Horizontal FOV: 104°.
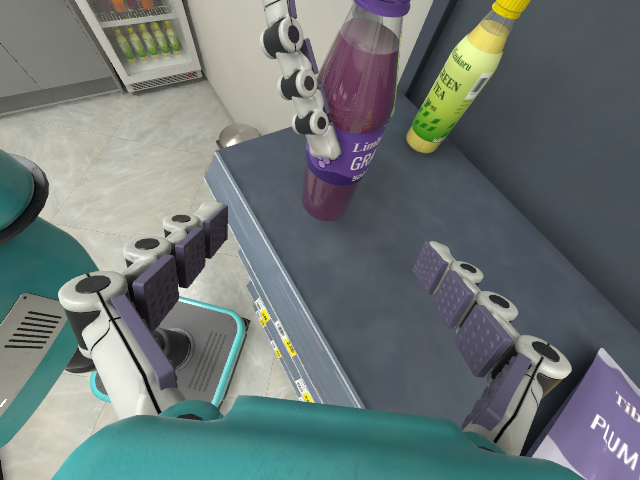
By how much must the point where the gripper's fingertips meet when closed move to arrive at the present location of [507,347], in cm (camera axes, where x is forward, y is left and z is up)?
(-6.2, -6.3, -3.9)

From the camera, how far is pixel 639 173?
0.31 m

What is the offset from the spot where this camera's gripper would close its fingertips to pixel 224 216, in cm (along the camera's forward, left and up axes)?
(-1.2, 5.7, 1.3)

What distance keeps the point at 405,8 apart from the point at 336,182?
0.401 ft

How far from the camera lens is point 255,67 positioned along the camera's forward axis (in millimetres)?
1243

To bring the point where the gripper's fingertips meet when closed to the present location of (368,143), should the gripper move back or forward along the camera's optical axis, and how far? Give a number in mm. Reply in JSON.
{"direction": "forward", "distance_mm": 39}

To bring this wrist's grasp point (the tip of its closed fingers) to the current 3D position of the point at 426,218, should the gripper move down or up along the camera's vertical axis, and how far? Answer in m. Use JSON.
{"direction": "up", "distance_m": 0.033}

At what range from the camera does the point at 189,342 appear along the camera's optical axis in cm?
113.2

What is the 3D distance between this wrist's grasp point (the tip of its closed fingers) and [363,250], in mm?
211

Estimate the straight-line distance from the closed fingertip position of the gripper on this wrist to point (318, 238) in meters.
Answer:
0.20

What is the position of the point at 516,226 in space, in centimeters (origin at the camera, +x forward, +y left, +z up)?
(40.8, -32.4, 2.2)

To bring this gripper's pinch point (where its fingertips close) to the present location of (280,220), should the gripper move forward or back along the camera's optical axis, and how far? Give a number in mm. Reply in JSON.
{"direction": "forward", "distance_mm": 204}

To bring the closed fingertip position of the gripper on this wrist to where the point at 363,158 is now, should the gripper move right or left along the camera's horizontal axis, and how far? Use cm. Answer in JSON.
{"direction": "right", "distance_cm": 3.2}

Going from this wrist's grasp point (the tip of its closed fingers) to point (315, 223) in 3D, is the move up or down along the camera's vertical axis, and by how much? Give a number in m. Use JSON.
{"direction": "up", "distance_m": 0.023}

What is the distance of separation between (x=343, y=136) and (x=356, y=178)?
0.175 ft

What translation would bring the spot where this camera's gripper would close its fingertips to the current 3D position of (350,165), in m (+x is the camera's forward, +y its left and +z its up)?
(0.057, -0.022, 0.062)

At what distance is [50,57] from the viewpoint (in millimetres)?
1654

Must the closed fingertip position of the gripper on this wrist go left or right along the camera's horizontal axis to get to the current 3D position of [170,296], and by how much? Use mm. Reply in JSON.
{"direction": "left", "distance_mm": 60}

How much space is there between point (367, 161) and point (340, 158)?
0.090ft

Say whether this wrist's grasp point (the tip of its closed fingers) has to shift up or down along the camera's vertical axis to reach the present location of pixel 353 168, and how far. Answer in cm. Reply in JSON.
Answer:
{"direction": "up", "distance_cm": 6.0}
